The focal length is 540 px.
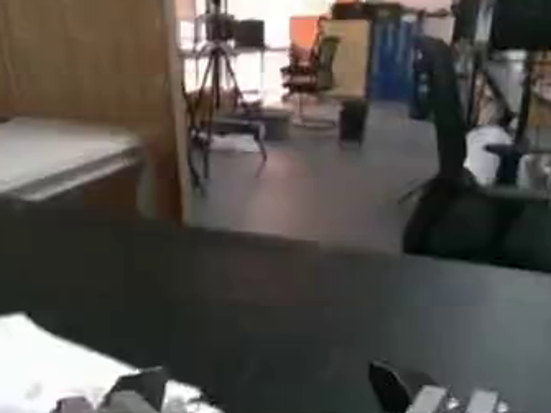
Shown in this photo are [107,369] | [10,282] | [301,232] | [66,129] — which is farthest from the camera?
[301,232]

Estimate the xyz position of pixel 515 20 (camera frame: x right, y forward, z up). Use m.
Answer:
(0.976, 2.299, 0.753)

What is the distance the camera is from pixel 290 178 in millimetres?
4111

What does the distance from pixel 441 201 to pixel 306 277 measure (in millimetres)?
1234

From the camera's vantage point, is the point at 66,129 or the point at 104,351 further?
the point at 66,129

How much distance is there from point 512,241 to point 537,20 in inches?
46.32

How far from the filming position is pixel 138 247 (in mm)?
542

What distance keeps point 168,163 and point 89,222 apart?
0.687m

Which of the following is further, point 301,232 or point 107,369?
point 301,232

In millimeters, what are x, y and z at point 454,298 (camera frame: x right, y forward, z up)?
(146, 444, -76)

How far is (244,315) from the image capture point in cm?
41.3

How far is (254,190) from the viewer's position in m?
3.812

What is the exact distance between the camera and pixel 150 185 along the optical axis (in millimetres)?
1297

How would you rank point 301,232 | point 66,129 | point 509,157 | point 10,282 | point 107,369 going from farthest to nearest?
point 301,232
point 509,157
point 66,129
point 10,282
point 107,369

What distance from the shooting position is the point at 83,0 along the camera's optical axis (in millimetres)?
1467

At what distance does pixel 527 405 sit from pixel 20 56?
1.652 m

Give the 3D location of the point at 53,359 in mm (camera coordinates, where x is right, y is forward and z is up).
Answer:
(-147, 340, -101)

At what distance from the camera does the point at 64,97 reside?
1565 mm

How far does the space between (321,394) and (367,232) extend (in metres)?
2.827

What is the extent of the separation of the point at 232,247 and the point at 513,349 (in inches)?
10.89

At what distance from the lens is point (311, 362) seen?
353mm

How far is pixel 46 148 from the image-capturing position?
106.2 cm

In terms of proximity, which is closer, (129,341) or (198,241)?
(129,341)
